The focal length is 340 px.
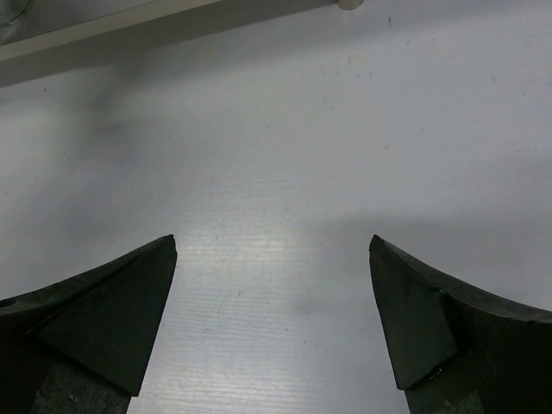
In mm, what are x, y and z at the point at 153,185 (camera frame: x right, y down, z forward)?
(-119, -19, 311)

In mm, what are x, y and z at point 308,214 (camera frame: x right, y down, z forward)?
(20, 7, 268)

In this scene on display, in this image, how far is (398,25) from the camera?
0.971ft

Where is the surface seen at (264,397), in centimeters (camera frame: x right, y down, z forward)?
(-1.3, 13.5, 23.7)

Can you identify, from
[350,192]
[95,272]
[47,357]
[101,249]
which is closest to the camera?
[47,357]

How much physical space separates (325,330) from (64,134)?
33.3cm

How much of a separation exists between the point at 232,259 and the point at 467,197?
182 millimetres

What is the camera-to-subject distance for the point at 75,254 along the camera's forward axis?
312mm

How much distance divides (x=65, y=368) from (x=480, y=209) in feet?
0.823

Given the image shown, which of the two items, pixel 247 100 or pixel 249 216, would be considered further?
pixel 247 100

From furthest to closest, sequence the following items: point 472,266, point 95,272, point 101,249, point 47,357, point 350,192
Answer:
point 101,249, point 350,192, point 472,266, point 95,272, point 47,357

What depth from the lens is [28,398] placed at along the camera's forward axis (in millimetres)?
69

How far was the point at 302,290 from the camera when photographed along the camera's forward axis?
252 mm

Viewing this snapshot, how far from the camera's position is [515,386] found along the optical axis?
5.9 centimetres

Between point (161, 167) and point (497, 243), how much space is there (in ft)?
0.916

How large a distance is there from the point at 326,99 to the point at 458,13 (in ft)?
0.437

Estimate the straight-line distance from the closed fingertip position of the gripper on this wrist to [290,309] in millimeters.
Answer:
117

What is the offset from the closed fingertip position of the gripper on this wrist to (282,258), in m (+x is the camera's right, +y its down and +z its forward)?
(0.005, 0.022, 0.113)

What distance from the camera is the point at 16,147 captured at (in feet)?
1.215

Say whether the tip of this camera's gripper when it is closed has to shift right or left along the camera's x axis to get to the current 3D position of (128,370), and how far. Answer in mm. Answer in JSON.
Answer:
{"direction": "left", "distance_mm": 44}

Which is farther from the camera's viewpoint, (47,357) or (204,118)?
(204,118)

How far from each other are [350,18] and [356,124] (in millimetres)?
110

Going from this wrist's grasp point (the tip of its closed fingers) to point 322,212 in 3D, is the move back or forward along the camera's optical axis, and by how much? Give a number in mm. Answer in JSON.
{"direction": "forward", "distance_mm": 116}

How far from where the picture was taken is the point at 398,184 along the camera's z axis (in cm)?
25.7

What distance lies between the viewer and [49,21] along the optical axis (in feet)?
1.035

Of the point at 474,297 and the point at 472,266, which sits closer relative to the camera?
the point at 474,297

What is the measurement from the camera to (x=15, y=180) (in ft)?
1.172
